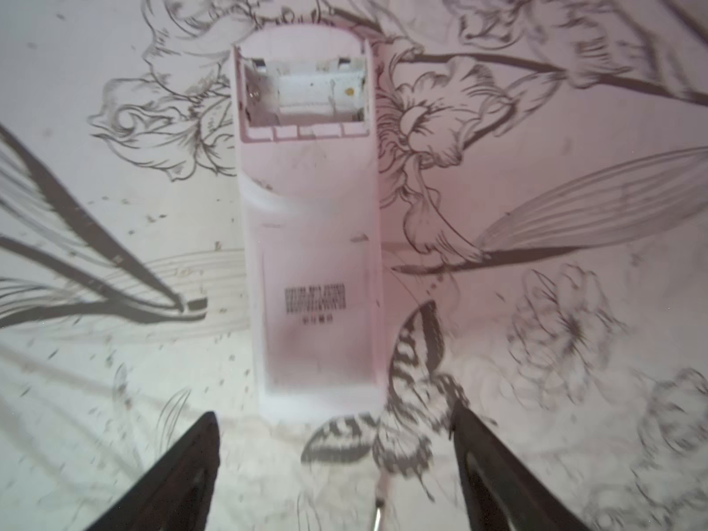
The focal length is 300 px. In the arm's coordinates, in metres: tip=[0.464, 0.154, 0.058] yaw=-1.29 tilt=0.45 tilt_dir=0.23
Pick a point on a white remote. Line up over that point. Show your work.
White remote: pixel (313, 229)
Going straight down, the gripper lands at: (331, 391)
Offset right in the image ≈ -0.007 m
Offset up in the image ≈ 0.060 m
Image right, in the arm's axes = (cos(yaw), sin(yaw)) = (cos(-1.29), sin(-1.29)) = (0.277, -0.961)
Image up, in the arm's axes = (-sin(yaw), cos(yaw)) = (0.961, 0.277)
Move = offset right × image right + offset up × image up = -0.007 × (0.277, -0.961) + 0.060 × (0.961, 0.277) = (0.056, 0.023) m
New position = tip + move = (0.464, 0.154) + (0.056, 0.023) = (0.520, 0.177) m
Distance to move = √(0.056² + 0.023²) = 0.061 m
Lined up already (within 0.02 m)? 0.061 ≥ 0.02, so no
